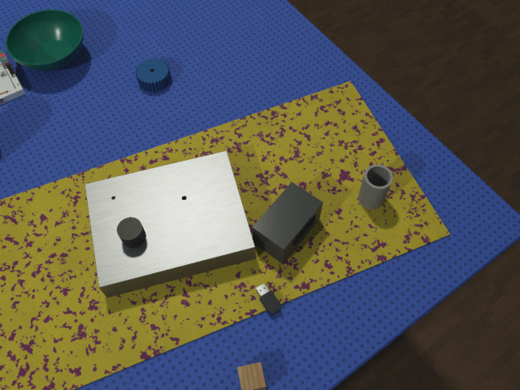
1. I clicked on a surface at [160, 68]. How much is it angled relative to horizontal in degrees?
about 0°
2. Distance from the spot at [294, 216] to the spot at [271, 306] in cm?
about 10.7cm
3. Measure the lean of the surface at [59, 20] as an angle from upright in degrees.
about 27°
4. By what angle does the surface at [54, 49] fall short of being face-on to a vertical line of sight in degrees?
about 0°
